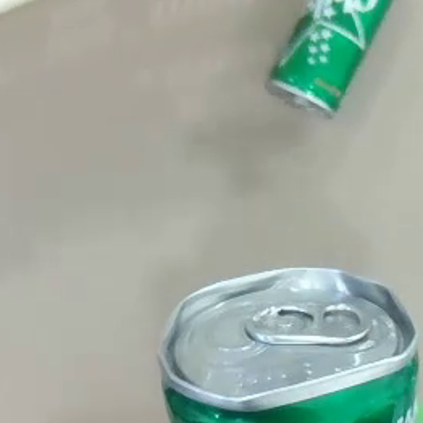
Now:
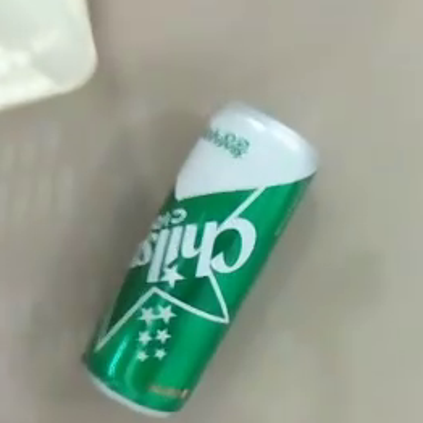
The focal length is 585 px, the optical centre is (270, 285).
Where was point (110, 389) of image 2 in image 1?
[292, 87]
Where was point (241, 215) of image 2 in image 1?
out of view
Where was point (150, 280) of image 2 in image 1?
[315, 17]
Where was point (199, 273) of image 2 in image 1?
[345, 11]
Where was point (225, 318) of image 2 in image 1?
[362, 45]
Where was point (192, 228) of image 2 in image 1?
out of view
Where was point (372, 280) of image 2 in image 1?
out of view
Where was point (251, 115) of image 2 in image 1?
out of view
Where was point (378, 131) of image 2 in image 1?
out of view
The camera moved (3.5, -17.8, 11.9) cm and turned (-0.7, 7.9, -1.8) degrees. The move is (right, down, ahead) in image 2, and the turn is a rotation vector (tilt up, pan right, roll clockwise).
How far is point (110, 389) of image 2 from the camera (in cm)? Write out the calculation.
In image 1: (292, 87)
Lens distortion: too large to triangulate
Estimated depth ≈ 23.9 cm
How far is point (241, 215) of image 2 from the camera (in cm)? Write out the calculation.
In image 1: out of view, so can't triangulate
Estimated depth ≈ 23.1 cm
